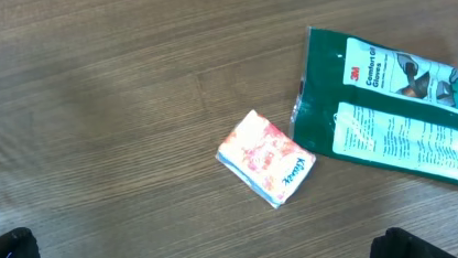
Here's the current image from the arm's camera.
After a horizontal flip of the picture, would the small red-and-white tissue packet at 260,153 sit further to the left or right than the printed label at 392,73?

right

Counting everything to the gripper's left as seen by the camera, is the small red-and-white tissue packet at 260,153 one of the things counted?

no

